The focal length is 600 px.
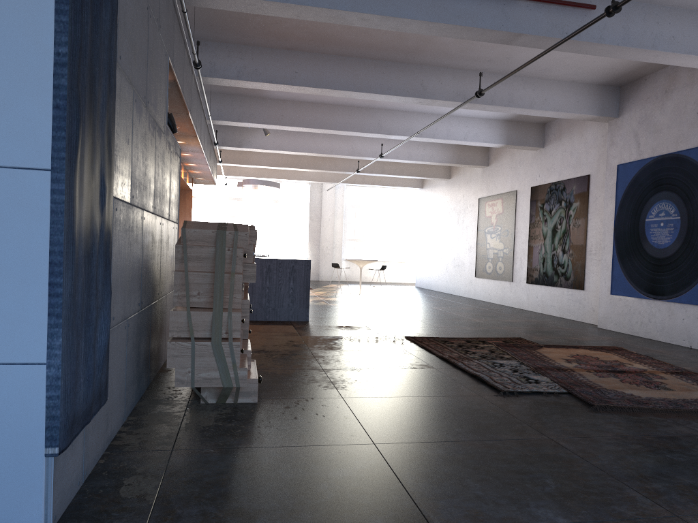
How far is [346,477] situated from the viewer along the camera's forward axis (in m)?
2.92

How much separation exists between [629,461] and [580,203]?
8.63m

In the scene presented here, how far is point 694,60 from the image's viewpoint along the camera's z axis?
22.8 ft

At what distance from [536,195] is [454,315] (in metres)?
3.54

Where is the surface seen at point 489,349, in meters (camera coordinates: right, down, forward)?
(1.35, 0.88, 7.10)

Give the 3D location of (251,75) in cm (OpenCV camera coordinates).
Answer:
(-175, -282, 855)

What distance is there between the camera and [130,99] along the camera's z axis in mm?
3543

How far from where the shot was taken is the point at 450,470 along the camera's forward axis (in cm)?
308

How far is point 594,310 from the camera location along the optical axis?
10.7 metres

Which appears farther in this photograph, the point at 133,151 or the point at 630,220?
the point at 630,220

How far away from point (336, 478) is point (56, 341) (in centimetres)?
141

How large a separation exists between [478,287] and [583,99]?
7042mm

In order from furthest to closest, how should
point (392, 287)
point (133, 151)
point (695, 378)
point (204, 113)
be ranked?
1. point (392, 287)
2. point (204, 113)
3. point (695, 378)
4. point (133, 151)

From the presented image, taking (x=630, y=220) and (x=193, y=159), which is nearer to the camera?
(x=630, y=220)

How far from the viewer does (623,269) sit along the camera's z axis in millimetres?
9564

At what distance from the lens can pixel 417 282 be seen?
2140 cm

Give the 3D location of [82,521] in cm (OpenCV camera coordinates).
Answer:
(-114, 96, 235)

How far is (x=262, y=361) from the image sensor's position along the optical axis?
230 inches

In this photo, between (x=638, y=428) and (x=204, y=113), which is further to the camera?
(x=204, y=113)

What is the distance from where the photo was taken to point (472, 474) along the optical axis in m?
3.02

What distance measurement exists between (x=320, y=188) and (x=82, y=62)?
824 inches

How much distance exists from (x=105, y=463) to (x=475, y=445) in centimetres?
198

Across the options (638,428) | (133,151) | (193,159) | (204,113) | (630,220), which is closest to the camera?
(133,151)
